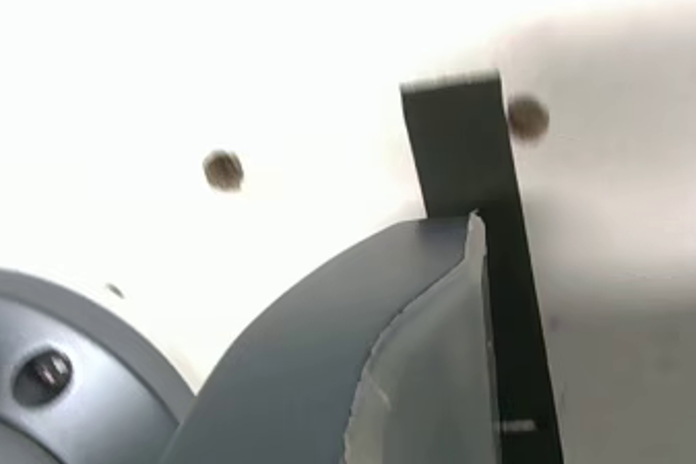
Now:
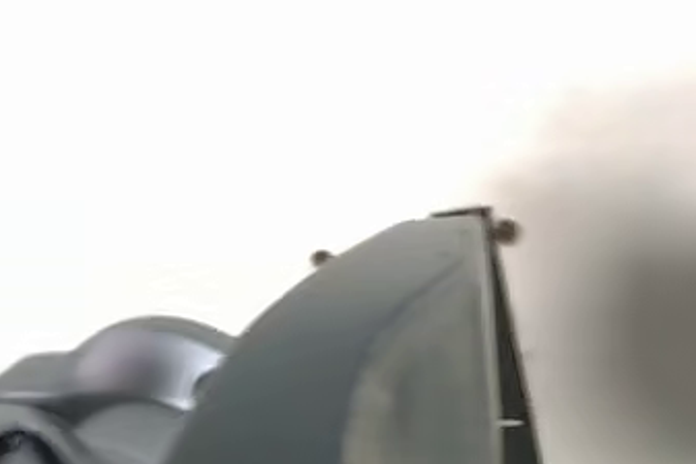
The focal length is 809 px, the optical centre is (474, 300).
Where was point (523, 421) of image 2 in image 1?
[536, 420]
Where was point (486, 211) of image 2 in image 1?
[493, 81]
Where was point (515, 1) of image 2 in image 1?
out of view
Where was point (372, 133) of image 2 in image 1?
out of view
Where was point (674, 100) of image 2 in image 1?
out of view
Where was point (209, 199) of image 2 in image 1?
[28, 62]
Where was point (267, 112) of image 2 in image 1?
out of view
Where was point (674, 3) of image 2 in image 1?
out of view
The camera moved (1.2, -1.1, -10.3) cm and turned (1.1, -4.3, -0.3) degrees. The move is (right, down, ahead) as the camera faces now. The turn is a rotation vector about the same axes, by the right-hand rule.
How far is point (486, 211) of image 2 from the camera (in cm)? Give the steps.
In image 1: (493, 81)
Lens distortion: small
Without the rotation = (493, 81) rotated by (-1.1, 4.3, 0.3) degrees = (555, 97)
Parallax in y = 97 - 211 = -114 px
Pixels from centre = 97 - 300 = -203 px
Depth = (focal length * move down - pixels from centre * move ahead) / parallax = (809 * (-1.1) - (-203) * (-10.3)) / (-114) = (-889.9 - 2090.9) / (-114) = -2980.8 / (-114) = 26.1 cm
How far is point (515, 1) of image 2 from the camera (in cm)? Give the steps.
In image 1: out of view, so can't triangulate
Depth: about 23.2 cm
